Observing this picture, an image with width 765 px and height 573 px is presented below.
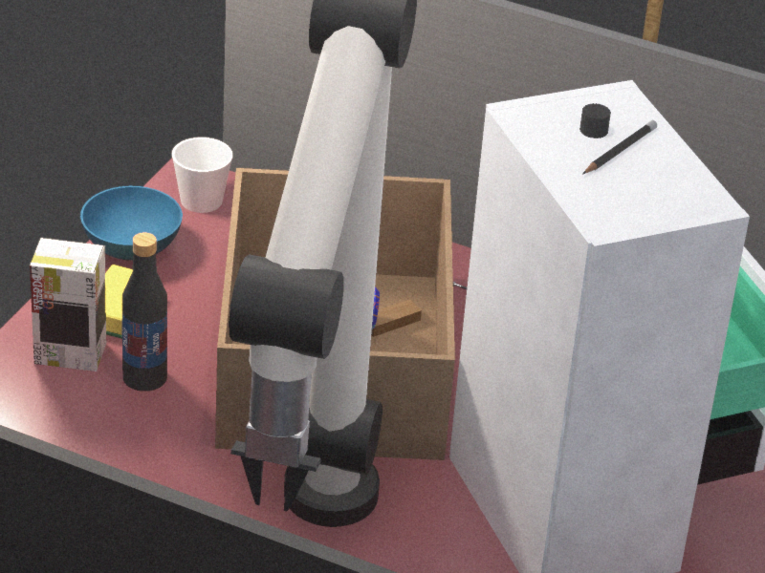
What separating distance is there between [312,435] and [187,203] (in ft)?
2.248

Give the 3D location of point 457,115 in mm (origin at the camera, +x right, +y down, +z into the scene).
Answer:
(114, -261, 3446)

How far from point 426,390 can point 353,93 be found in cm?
59.3

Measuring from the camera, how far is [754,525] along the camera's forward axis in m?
2.905

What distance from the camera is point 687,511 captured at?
2.765 meters

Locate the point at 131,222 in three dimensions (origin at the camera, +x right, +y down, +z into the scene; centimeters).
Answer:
(-36.8, -9.3, 332.7)

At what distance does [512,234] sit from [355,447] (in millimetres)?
350

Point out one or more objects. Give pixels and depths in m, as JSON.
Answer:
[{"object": "cap", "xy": [595, 120], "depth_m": 2.591}, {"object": "box", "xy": [68, 304], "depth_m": 3.003}]

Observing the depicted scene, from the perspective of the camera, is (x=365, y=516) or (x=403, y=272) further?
(x=403, y=272)

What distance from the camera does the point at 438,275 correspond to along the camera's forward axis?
125.64 inches

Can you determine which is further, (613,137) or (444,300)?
(444,300)

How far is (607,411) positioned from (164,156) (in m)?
2.271

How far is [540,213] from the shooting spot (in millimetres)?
2548

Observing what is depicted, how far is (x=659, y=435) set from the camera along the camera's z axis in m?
2.661

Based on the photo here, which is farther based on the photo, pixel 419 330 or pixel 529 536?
pixel 419 330

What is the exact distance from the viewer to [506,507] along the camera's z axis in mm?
2812

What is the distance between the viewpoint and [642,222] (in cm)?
247.9

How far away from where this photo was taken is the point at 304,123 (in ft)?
7.941
